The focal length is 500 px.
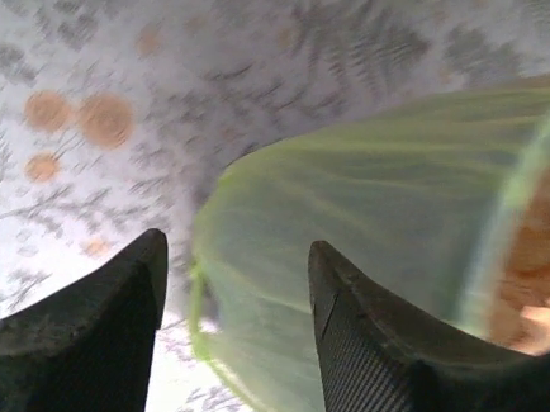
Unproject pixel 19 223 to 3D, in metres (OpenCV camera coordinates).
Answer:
(-0.174, 0.012, 0.323)

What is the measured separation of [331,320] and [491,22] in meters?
0.507

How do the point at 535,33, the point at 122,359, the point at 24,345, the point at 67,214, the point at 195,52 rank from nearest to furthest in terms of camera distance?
the point at 24,345 → the point at 122,359 → the point at 67,214 → the point at 195,52 → the point at 535,33

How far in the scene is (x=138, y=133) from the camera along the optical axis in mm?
359

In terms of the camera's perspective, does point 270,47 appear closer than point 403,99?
Yes

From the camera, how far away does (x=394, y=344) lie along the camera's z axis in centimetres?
7.5

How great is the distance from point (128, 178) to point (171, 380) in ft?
0.532

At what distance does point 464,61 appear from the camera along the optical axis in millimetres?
506

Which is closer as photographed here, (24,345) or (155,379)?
(24,345)

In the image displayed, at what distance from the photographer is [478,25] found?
20.16 inches

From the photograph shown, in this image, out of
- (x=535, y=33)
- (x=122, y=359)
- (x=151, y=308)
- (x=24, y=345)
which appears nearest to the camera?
(x=24, y=345)

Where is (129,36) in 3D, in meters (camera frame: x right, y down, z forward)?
(-0.107, -0.125, 0.352)

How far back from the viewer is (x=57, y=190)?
1.096 ft

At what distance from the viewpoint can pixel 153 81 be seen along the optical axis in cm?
36.2

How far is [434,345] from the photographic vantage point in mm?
76

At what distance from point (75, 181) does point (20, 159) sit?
3.9cm

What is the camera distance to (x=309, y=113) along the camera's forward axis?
43.0 cm

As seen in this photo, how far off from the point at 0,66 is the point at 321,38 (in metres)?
0.258

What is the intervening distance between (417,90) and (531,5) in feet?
0.614

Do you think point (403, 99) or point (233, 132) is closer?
point (233, 132)

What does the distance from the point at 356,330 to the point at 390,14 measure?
1.430 feet

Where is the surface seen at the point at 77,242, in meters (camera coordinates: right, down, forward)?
(-0.141, 0.026, 0.343)

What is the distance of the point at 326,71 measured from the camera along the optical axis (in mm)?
435
